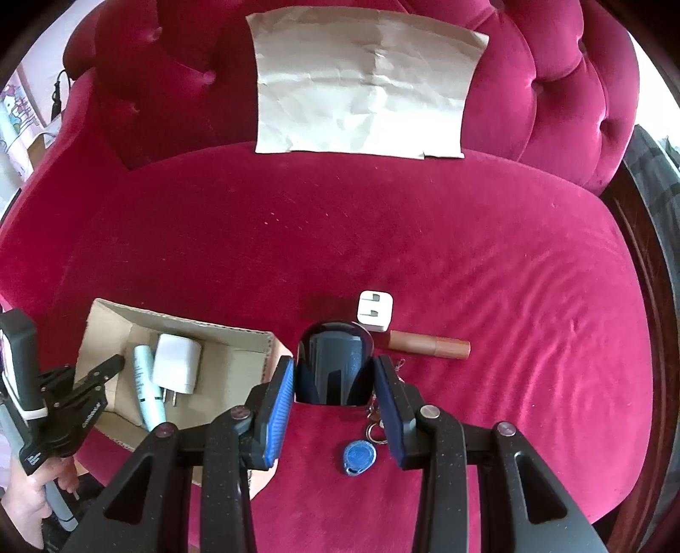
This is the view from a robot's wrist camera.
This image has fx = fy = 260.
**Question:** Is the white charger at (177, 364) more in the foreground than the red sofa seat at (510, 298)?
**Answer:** yes

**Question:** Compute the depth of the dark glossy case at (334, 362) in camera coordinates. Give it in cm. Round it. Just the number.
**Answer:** 11

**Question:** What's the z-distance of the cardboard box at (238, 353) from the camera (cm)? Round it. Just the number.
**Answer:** 22

